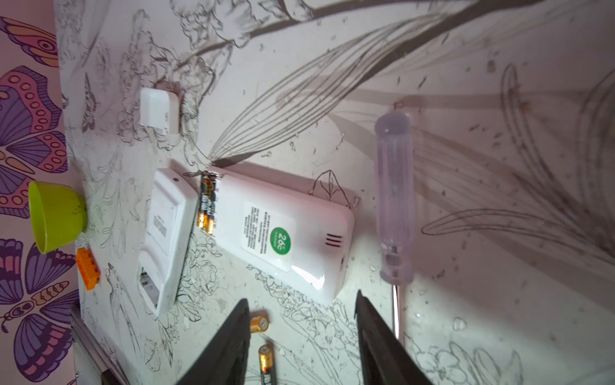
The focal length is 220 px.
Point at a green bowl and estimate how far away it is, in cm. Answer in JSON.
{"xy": [56, 217], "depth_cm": 33.2}
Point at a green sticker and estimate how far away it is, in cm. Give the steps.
Position in the image: (280, 232)
Opposite edges: (276, 228), (285, 254)
Span in the image = √((285 − 276)² + (254 − 228)²) = 28 px
Real span ≈ 1.6 cm
Distance from the camera = focal length × real span / span in the image = 220 × 1.6 / 28 = 12.6 cm
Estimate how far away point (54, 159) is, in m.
0.447
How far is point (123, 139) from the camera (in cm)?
27.6
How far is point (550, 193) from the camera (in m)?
0.083
